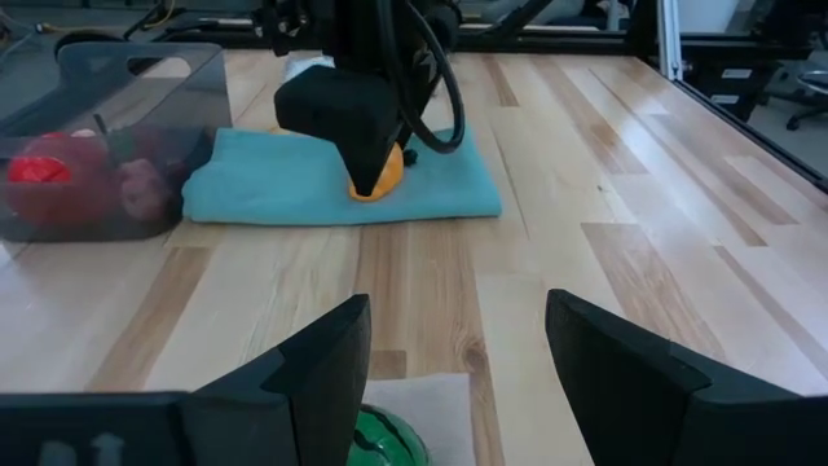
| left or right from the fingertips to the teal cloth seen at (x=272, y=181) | left |
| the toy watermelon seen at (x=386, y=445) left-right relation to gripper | left |
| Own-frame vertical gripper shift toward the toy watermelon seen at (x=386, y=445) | down |
